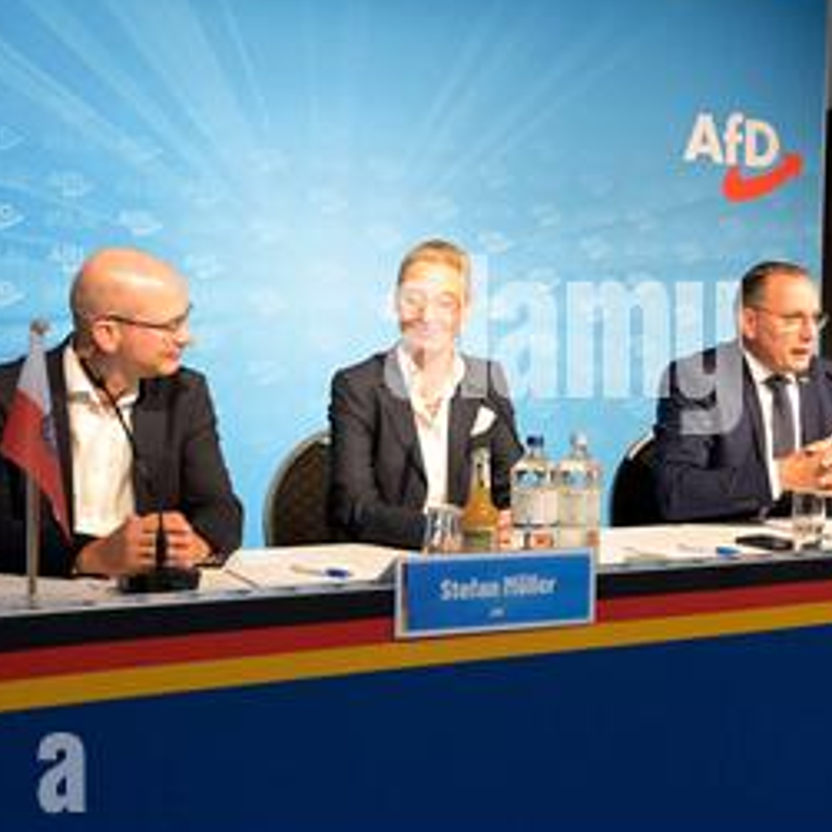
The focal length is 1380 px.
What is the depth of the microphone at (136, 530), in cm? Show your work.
Edge pixels: (117, 369), (129, 580)
Physical size across the line of sight ≈ 28.5 cm
Apparent size = √((129 − 117)² + (580 − 369)²) = 211 px
Distance from the camera = focal length × physical size / apparent size = 1380 × 28.5 / 211 = 186.4 cm
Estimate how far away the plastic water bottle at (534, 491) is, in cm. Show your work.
Edge pixels: (534, 434), (534, 548)
Physical size across the line of sight ≈ 17.6 cm
Apparent size = 548 − 434 = 114 px
Distance from the camera = focal length × physical size / apparent size = 1380 × 17.6 / 114 = 213.1 cm
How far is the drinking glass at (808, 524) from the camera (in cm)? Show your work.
Edge pixels: (808, 492), (808, 549)
Physical size across the line of sight ≈ 9.6 cm
Apparent size = 549 − 492 = 57 px
Distance from the camera = focal length × physical size / apparent size = 1380 × 9.6 / 57 = 232.4 cm
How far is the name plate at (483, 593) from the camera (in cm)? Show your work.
Edge pixels: (395, 598), (596, 589)
Physical size across the line of sight ≈ 25.7 cm
Apparent size = √((596 − 395)² + (598 − 589)²) = 201 px
Distance from the camera = focal length × physical size / apparent size = 1380 × 25.7 / 201 = 176.4 cm
